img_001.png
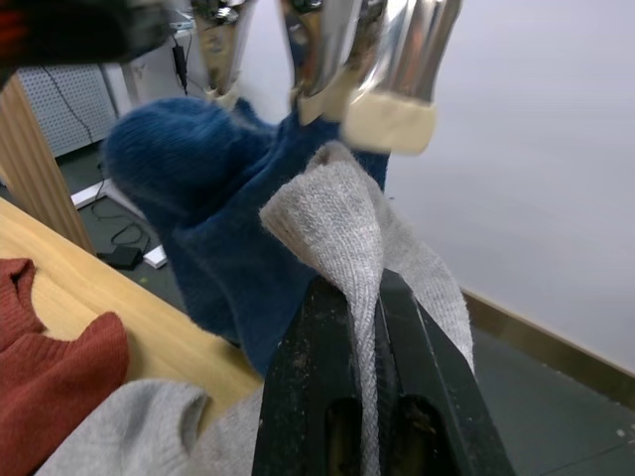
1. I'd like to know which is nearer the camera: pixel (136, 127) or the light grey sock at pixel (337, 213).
the light grey sock at pixel (337, 213)
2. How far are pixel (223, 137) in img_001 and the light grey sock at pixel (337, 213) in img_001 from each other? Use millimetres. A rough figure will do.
~68 mm
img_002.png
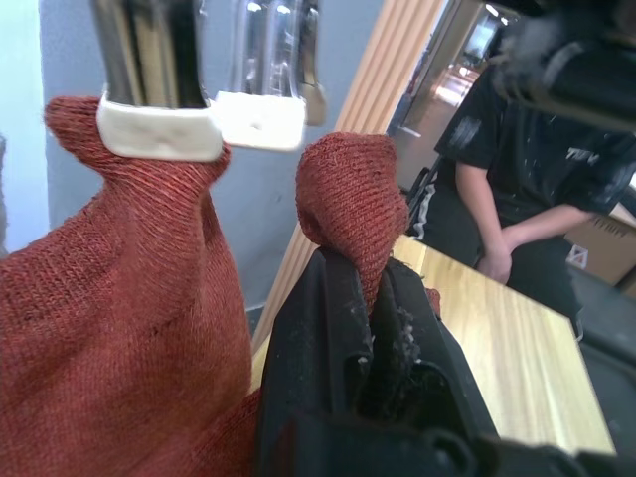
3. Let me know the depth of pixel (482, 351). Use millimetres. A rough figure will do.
~360 mm
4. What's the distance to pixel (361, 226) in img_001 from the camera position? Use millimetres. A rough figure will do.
~79 mm
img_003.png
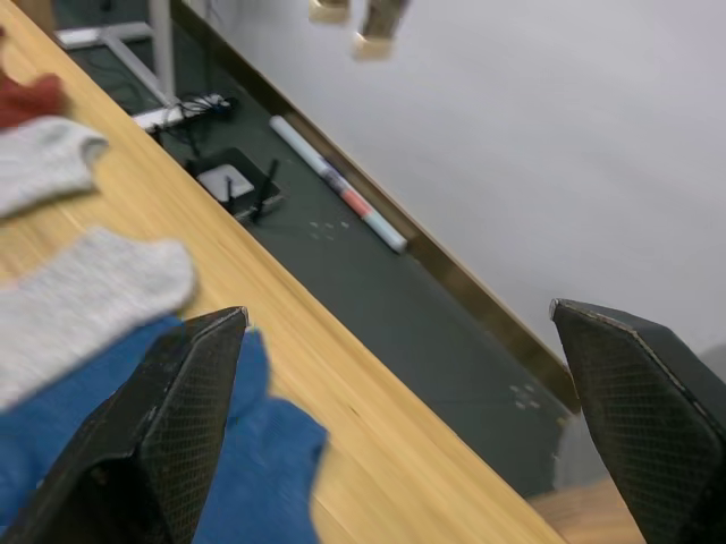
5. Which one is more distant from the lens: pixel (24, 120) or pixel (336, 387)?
pixel (24, 120)
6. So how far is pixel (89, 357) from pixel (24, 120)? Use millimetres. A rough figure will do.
~239 mm
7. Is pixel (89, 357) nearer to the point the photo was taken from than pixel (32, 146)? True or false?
true
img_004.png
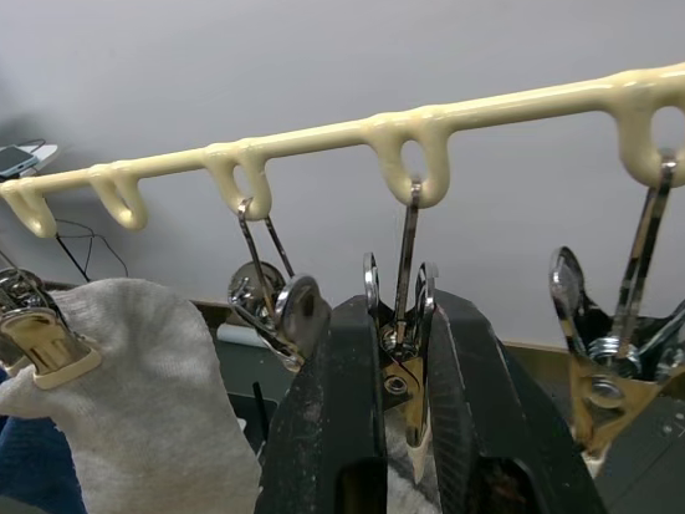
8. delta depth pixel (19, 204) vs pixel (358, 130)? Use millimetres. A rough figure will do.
~62 mm
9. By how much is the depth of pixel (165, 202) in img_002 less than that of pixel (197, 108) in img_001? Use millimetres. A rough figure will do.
60 mm
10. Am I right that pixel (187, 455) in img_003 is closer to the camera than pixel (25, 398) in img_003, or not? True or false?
true
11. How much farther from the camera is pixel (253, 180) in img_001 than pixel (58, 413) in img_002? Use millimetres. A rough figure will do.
51 mm
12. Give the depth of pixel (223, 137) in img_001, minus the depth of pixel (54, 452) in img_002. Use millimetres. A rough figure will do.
46 mm
